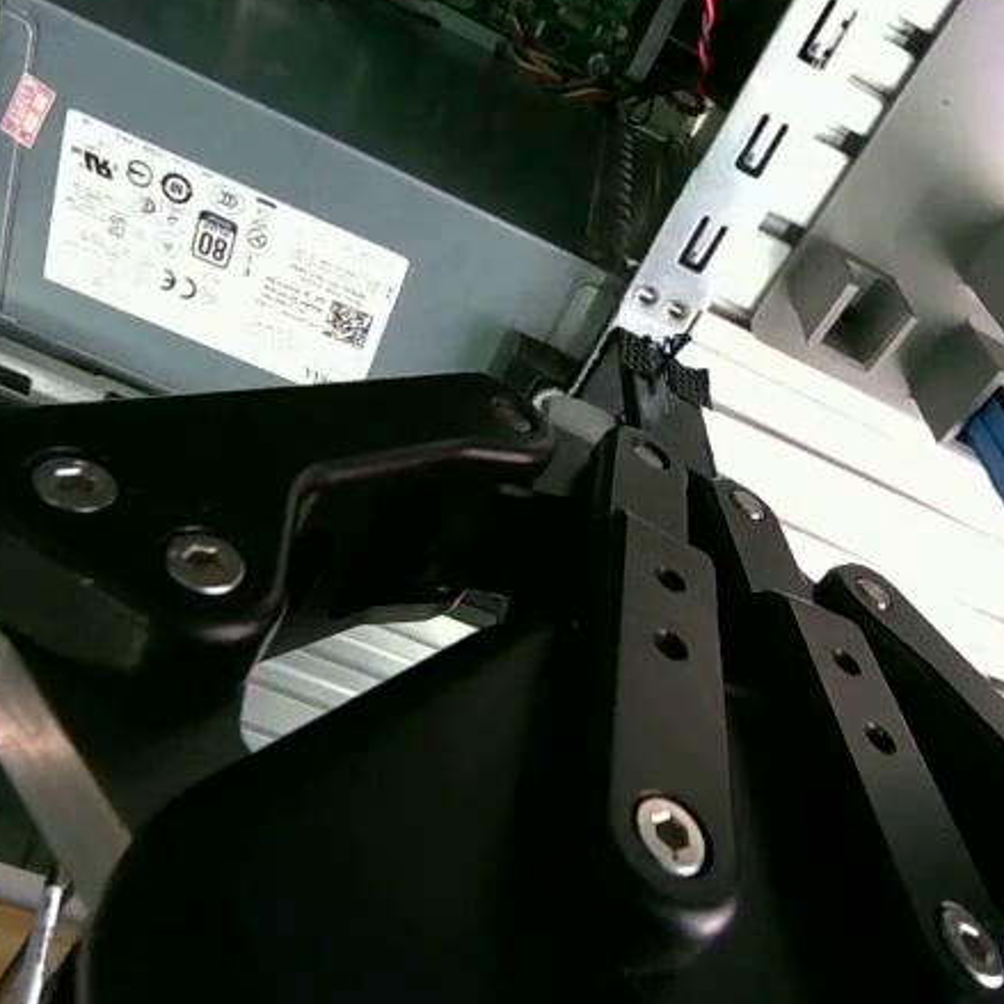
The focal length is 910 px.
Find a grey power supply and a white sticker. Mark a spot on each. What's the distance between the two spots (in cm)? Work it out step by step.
Grey power supply: at (259, 179), depth ≈ 19.5 cm
White sticker: at (158, 236), depth ≈ 20.3 cm
Gap in the image plane ≈ 2.8 cm
Depth gap = 20.3 - 19.5 = 0.8 cm
Distance = √(gap in the image plane² + depth gap²) = √(2.8² + 0.8²) = 2.9 cm
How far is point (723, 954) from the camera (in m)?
0.07
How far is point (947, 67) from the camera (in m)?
0.31
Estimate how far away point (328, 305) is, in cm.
21.0
